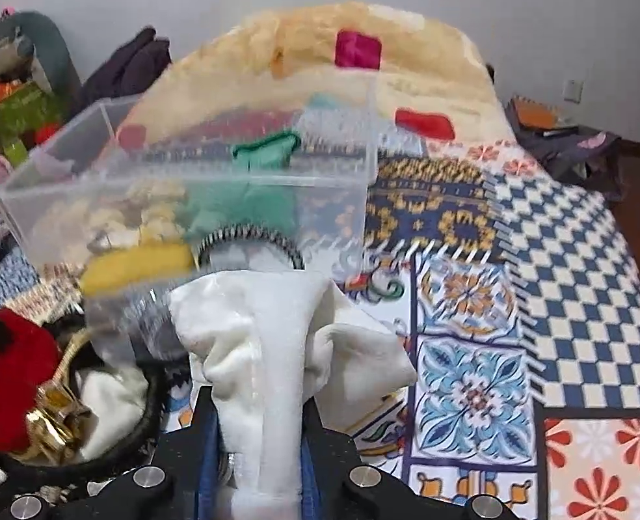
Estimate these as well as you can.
- range to point <120, 494>: 6.2 centimeters
- farther one between point <440, 66> and point <405, 224>: point <440, 66>
- point <361, 444> z distance from camera: 16.4 centimeters
- camera-nearest of point <185, 177> and point <386, 122>: point <185, 177>
